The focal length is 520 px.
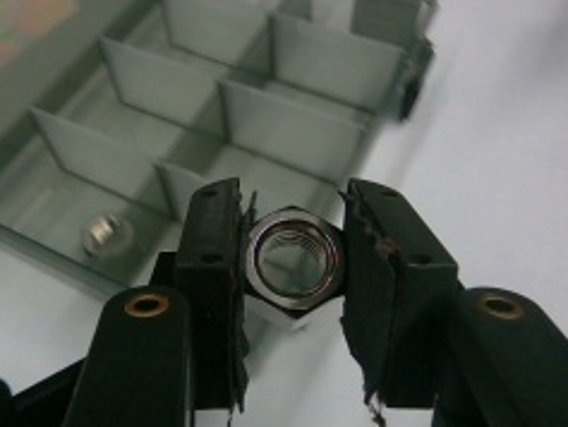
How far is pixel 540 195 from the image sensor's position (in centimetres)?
23.9

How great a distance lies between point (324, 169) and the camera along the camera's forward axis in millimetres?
232

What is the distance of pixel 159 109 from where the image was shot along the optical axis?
0.817 feet

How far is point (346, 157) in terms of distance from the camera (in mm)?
219

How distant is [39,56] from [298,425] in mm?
231

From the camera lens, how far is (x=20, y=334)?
19.7cm

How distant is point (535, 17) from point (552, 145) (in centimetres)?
9.4

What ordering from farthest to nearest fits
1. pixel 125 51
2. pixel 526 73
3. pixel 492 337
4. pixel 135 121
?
pixel 526 73, pixel 135 121, pixel 125 51, pixel 492 337

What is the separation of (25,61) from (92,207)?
109 mm

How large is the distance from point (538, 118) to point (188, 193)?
17.8cm

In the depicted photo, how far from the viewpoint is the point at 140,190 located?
0.21 meters

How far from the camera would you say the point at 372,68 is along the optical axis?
23.9 centimetres

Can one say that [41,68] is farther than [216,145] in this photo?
Yes

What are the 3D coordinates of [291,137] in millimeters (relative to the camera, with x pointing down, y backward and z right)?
(-33, -225, 3)

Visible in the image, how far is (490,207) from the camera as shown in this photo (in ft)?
0.77

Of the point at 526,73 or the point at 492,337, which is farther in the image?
the point at 526,73

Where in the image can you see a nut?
(291, 257)

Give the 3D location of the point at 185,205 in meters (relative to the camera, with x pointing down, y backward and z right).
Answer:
(-0.003, -0.206, -0.040)
